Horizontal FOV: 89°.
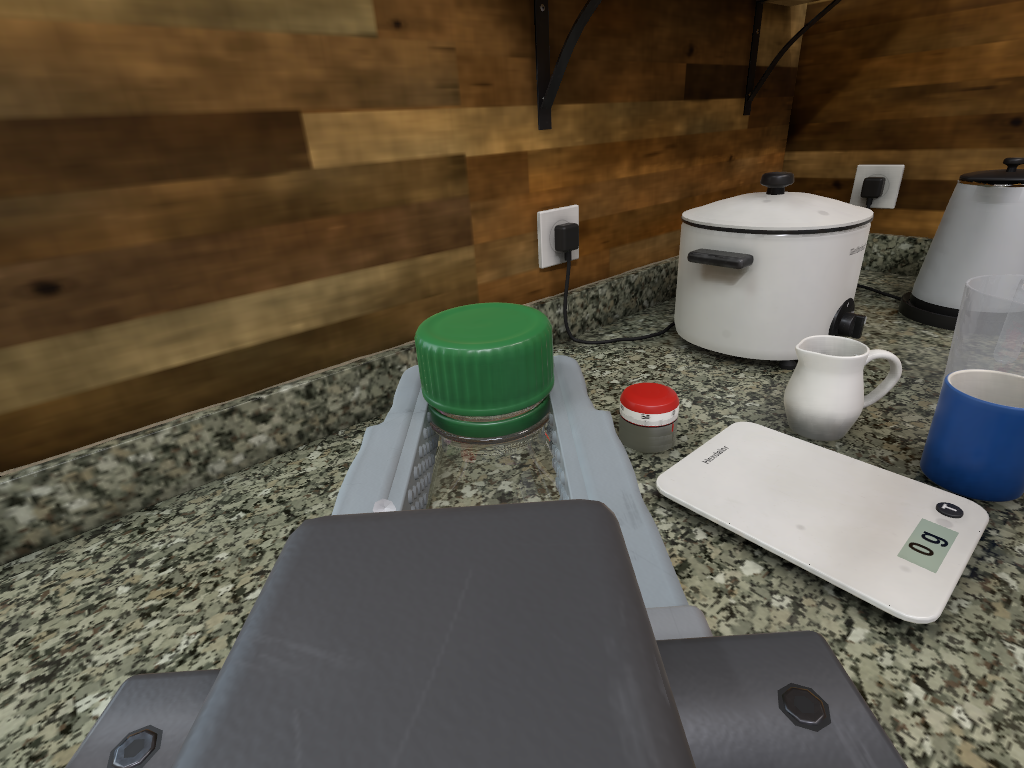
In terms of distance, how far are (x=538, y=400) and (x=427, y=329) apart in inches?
1.33

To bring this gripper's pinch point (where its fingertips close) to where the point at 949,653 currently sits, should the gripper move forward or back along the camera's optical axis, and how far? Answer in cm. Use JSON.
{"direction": "forward", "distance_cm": 17.0}

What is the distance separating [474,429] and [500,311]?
0.114ft

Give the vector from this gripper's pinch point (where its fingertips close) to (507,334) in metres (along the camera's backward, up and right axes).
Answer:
(0.040, 0.012, 0.005)

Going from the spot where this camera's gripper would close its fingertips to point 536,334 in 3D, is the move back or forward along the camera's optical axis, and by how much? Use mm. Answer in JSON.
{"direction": "back", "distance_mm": 41}

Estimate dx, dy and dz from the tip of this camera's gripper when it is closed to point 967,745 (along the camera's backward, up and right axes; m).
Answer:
(-0.121, -0.200, 0.259)

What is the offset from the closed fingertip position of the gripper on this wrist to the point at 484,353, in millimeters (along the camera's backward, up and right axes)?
(47, 7, 0)

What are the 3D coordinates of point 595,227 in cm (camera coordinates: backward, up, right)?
(-86.5, 25.9, 13.8)

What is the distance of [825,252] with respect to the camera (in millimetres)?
654

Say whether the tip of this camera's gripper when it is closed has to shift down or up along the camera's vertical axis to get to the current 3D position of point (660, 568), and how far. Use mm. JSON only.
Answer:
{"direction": "down", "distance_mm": 29}

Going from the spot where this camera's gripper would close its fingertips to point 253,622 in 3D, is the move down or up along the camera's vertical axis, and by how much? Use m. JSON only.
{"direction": "down", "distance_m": 0.018}

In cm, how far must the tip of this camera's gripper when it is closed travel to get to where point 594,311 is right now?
75.6

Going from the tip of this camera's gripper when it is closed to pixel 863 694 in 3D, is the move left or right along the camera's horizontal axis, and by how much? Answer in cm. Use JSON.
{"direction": "right", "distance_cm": 22.0}

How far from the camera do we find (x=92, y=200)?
17.64 inches

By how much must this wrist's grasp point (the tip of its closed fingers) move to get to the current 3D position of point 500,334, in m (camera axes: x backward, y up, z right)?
(0.040, 0.012, 0.004)

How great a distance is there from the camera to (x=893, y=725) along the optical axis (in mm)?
302

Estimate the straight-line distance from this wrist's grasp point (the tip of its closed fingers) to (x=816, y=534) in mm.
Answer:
371

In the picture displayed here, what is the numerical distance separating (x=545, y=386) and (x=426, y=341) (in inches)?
1.27

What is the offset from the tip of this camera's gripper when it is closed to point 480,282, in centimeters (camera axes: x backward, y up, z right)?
(-57.5, 14.4, -3.8)

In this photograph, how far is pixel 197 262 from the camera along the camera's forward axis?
0.51m
